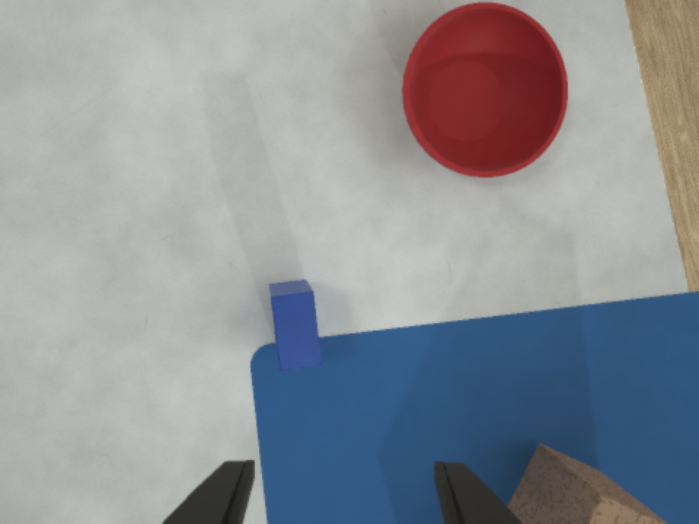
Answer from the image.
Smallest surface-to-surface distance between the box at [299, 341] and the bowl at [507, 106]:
9.6 centimetres
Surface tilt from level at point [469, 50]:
40 degrees
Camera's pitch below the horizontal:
80 degrees
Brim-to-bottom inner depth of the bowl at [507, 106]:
3.3 centimetres
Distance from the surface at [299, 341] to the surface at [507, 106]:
18.6 centimetres
